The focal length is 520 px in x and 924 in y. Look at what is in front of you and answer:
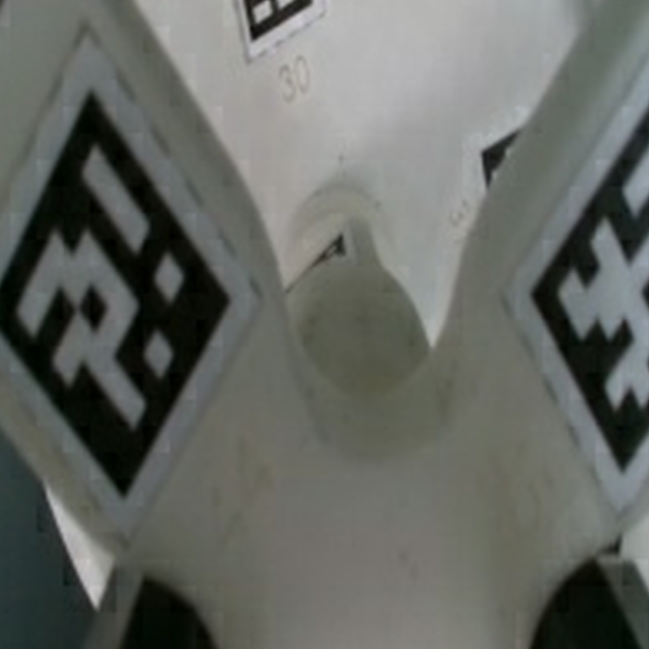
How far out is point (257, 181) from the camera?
17.3cm

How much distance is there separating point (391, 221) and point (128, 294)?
127 millimetres

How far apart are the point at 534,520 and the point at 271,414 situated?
3.5 centimetres

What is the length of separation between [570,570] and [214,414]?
0.05 m

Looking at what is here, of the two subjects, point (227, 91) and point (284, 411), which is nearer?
point (284, 411)

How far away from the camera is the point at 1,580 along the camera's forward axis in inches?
7.75

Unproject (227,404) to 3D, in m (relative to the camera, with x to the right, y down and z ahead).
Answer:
(-0.012, 0.005, 0.064)

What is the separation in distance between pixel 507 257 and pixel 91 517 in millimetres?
53

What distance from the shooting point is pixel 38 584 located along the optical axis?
198 millimetres

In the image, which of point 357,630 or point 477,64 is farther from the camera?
point 477,64

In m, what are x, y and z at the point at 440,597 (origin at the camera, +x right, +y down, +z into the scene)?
(0.016, 0.021, 0.072)

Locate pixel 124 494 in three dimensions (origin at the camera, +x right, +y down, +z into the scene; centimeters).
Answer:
(-2.4, 1.2, 6.4)

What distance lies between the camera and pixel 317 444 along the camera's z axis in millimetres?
66

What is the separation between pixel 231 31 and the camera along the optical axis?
6.46 inches

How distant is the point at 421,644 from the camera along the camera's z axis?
74 millimetres

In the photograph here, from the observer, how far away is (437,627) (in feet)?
0.24

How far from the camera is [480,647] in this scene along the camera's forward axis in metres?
0.07

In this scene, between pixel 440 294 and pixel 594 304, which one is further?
pixel 440 294

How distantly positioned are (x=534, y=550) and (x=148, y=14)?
142 millimetres

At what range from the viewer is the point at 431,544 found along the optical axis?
0.229 ft
